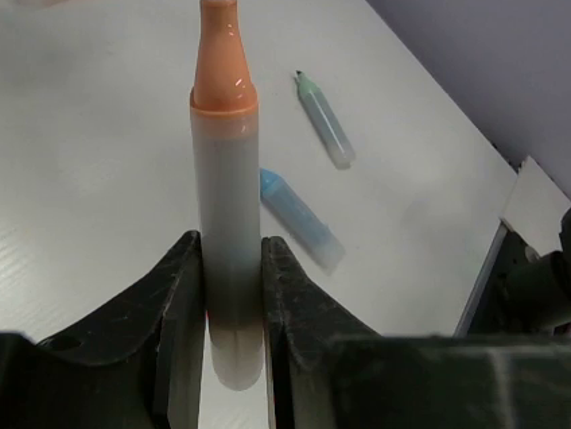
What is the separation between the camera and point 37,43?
1.125 feet

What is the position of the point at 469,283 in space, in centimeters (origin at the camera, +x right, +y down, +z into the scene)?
(17.4, 6.5, 51.4)

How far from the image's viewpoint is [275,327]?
0.279 ft

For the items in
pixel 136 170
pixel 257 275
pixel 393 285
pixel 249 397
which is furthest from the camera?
pixel 393 285

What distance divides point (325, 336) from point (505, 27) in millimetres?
750

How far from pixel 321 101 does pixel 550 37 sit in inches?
14.37

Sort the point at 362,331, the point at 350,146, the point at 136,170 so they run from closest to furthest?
the point at 362,331, the point at 136,170, the point at 350,146

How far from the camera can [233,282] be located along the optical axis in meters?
0.12

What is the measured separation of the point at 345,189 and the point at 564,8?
40.6 cm

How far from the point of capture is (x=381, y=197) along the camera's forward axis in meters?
0.50

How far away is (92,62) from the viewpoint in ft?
1.20

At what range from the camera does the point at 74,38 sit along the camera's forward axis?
0.36m

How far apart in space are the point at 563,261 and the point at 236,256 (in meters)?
0.44

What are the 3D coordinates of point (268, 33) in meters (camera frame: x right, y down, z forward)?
(-0.017, -0.181, 0.518)

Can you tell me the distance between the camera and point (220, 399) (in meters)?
0.12

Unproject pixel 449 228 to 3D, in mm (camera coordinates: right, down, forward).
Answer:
(164, 14, 540)

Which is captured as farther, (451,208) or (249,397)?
(451,208)

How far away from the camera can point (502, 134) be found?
2.458ft

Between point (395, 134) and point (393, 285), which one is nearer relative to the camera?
point (393, 285)

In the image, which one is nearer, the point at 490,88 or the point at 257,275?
the point at 257,275

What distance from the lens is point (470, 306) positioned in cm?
49.4

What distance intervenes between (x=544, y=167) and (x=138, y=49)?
589mm

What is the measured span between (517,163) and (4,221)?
2.228 feet
